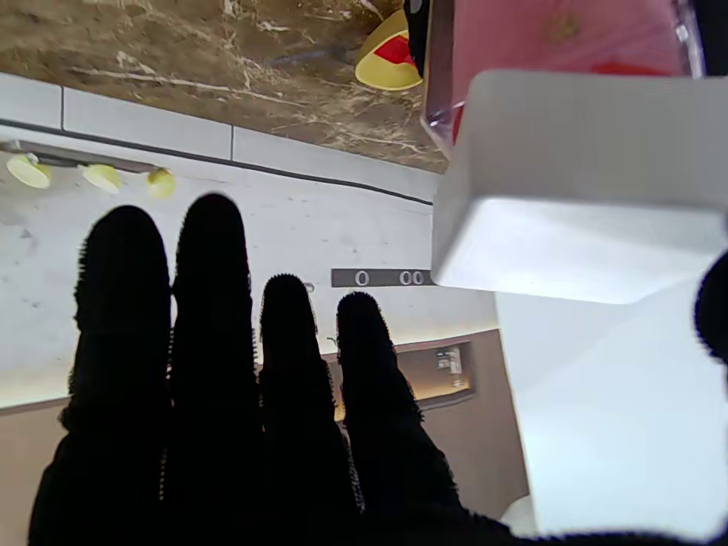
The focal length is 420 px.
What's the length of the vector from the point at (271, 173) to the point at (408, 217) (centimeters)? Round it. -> 33cm.
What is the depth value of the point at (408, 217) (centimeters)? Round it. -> 91cm.
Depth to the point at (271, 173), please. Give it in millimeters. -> 692mm.
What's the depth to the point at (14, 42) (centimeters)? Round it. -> 35cm.
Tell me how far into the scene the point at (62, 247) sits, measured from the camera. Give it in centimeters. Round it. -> 48cm.
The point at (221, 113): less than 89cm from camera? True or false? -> True.
